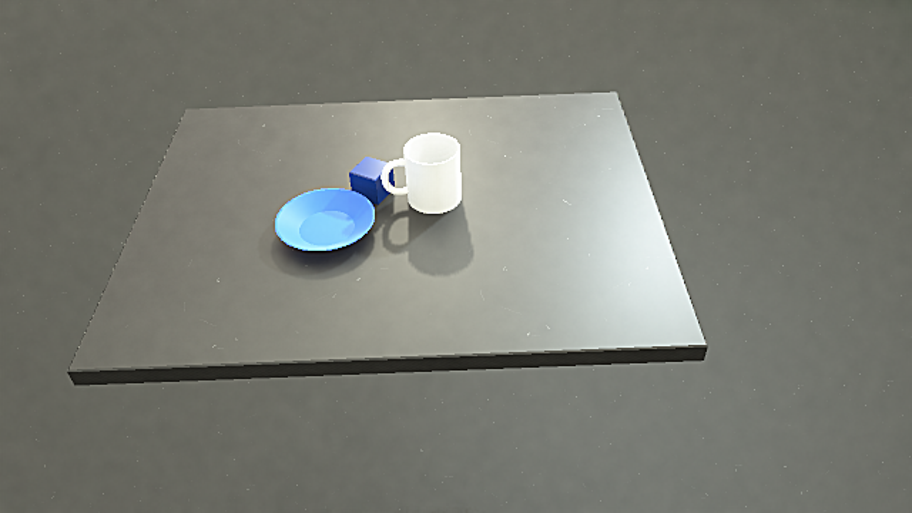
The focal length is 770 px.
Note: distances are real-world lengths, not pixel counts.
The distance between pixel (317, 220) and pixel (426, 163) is 19 cm.
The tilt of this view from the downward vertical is 48 deg.
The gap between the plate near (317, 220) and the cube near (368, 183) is 1 cm.
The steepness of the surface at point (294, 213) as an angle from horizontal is 33 deg.
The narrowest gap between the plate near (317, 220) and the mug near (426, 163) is 3 cm.
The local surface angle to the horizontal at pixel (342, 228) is 1 deg.
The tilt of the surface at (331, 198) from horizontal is 33 deg.
